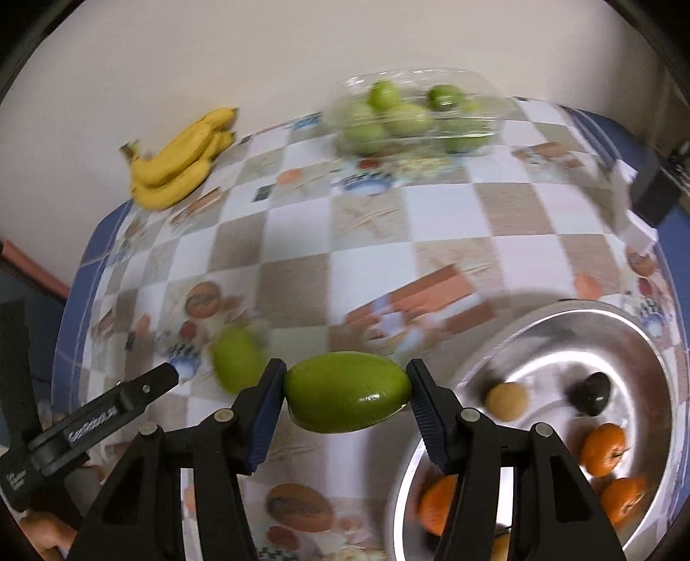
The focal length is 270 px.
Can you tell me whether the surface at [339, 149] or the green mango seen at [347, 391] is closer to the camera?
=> The green mango seen at [347, 391].
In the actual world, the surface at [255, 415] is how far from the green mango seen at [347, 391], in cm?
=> 3.6 cm.
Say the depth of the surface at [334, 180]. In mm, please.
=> 248 mm.
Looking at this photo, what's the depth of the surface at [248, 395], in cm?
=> 8.8 cm.
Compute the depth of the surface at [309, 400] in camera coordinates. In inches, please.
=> 3.8 in.
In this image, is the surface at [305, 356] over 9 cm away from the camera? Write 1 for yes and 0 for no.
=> 1
